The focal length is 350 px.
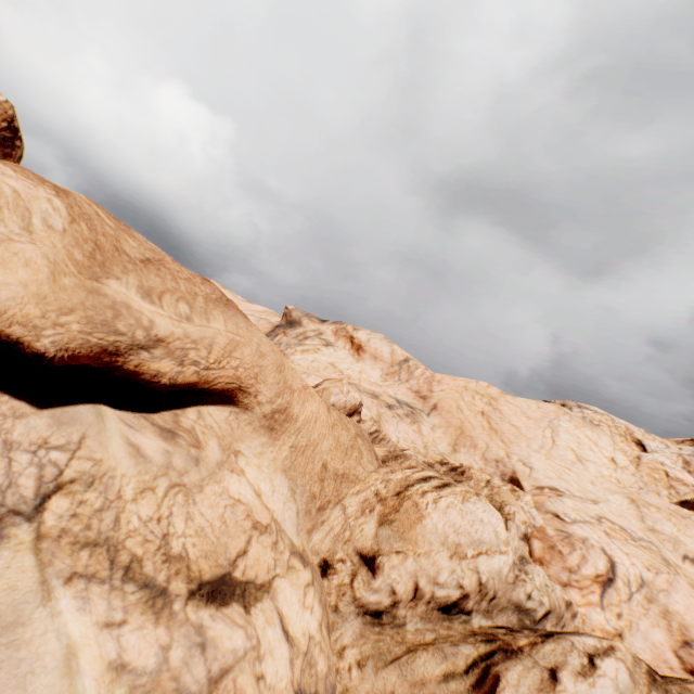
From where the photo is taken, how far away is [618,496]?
1797 centimetres

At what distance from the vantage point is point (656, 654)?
1193cm

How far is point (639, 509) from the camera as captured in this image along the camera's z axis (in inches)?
675

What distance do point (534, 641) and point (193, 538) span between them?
7011mm

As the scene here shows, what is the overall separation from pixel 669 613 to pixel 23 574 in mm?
19102

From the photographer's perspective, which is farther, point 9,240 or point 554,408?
point 554,408

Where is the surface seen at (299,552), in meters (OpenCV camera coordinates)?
(-1.15, 5.01, 8.45)

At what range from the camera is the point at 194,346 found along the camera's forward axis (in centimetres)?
734

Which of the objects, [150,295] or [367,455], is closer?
[150,295]

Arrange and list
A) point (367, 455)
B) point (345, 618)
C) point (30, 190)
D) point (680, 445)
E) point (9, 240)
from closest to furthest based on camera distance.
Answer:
point (9, 240), point (30, 190), point (345, 618), point (367, 455), point (680, 445)

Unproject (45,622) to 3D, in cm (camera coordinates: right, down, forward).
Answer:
(-339, 310, 390)

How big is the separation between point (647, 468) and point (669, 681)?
7308cm

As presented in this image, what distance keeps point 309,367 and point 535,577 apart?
2004cm

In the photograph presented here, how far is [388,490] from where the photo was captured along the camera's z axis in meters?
10.4

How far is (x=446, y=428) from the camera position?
78.6 feet

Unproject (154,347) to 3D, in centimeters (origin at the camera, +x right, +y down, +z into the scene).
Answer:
(-370, 1, 668)

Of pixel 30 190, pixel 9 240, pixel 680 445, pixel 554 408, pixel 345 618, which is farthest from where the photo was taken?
pixel 680 445

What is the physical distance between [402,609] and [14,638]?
23.9ft

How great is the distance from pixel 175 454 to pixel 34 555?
248 centimetres

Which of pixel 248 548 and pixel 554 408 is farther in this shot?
pixel 554 408

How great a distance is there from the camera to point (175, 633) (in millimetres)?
4660

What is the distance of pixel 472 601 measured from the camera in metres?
8.05

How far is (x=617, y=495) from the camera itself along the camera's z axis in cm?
1803
